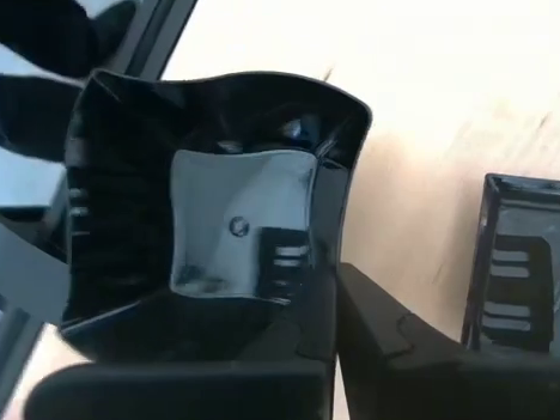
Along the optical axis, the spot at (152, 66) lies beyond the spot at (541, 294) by 0.04 metres.
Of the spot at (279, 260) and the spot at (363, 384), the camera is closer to the spot at (363, 384).
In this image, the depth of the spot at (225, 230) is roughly 0.14 metres.
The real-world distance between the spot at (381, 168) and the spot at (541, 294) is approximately 0.06 metres.
